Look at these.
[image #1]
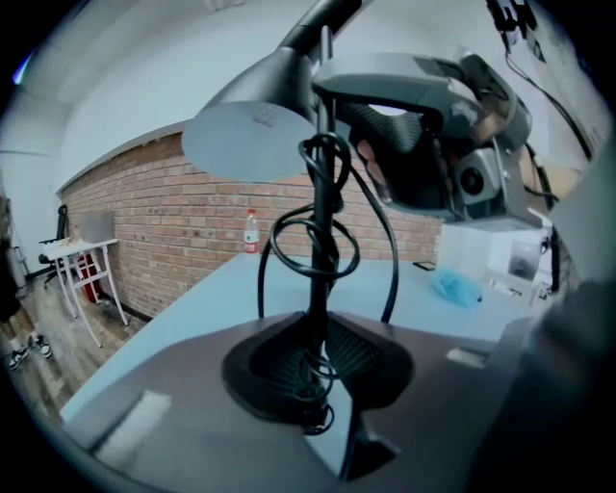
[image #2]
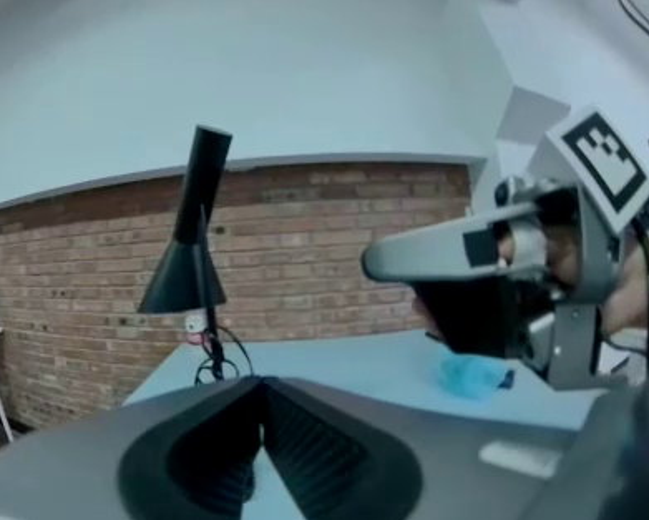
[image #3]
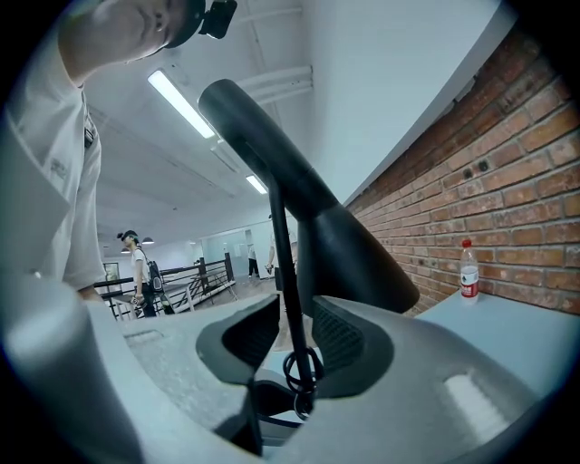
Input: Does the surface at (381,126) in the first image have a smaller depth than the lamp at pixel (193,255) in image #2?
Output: yes
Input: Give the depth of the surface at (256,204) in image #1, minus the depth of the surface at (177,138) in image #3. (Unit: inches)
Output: -44.2 in
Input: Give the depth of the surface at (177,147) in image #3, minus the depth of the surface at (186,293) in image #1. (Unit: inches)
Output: 66.4 in
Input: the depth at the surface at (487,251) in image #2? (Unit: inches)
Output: 4.7 in
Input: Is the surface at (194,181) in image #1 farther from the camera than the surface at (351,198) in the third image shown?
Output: no
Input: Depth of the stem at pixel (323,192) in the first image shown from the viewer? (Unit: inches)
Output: 3.3 in
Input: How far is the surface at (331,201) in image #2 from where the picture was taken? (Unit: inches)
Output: 37.8 in
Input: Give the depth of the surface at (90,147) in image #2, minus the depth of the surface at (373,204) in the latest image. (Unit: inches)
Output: -15.9 in
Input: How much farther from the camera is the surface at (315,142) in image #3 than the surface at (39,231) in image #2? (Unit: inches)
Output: 45.2 in
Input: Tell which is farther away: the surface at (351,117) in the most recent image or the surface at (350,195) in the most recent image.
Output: the surface at (350,195) in the most recent image
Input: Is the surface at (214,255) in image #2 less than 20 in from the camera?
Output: no
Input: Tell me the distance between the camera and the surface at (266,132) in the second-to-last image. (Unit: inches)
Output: 30.3 in
